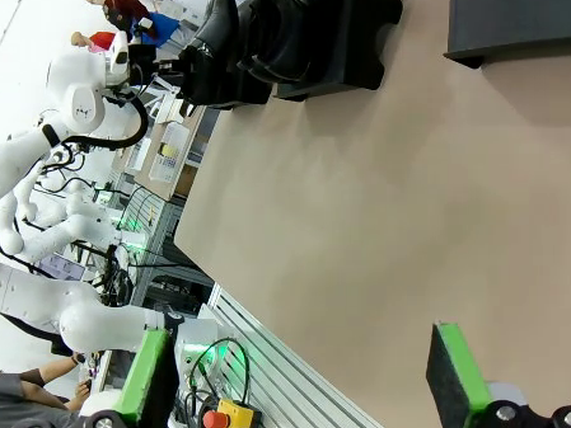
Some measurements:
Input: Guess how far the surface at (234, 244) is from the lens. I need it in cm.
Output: 90.2 centimeters
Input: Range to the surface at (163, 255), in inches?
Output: 78.3 inches
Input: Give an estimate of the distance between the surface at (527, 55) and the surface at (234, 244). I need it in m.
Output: 0.644 meters
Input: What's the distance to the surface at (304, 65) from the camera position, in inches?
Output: 27.1 inches
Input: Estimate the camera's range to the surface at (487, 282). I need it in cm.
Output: 39.3 centimeters
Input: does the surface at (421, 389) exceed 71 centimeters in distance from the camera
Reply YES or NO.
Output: NO
